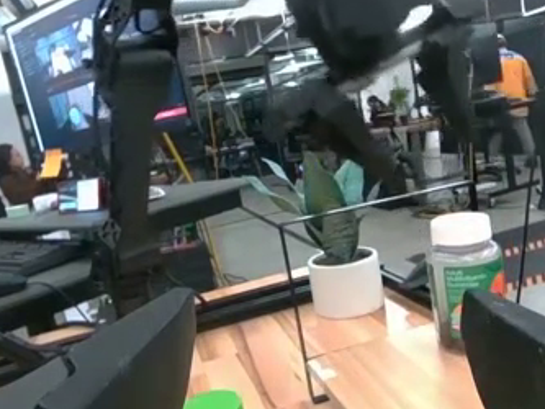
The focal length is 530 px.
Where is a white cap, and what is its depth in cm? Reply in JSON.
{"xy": [460, 229], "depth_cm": 44.6}
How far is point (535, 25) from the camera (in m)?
3.743
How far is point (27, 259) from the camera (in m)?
1.056
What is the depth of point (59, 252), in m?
1.048
